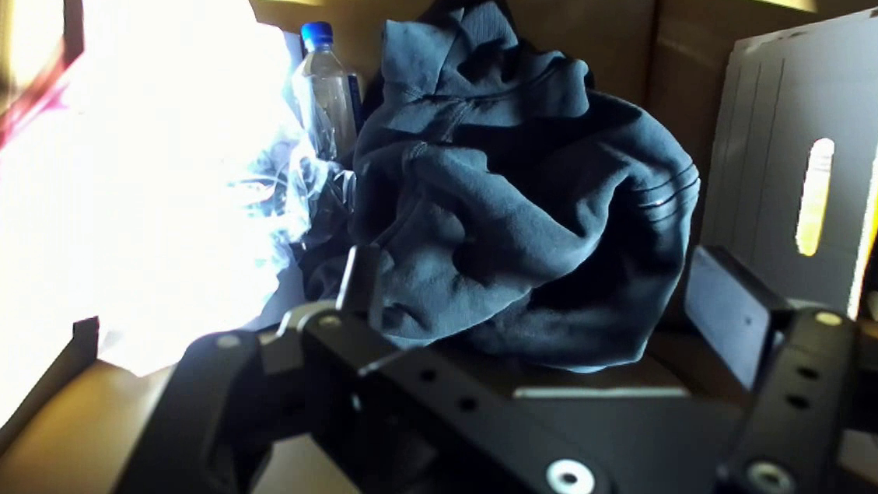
For this image, determine the depth of the blue-capped bottle at [332, 89]. Close to 0.612 meters.
Grasp planning: width of the jersey at [491, 222]? I'd say 0.312 meters.
Give the depth of the jersey at [491, 222] relative to the camera. That's 0.478 meters.
